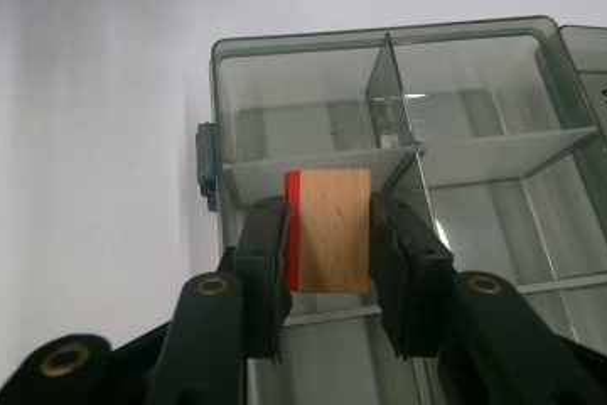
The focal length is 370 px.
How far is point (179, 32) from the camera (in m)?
0.182
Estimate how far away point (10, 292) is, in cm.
14.1
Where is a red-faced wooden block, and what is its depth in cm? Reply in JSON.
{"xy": [329, 230], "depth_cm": 8.7}
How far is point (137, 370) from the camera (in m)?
0.062
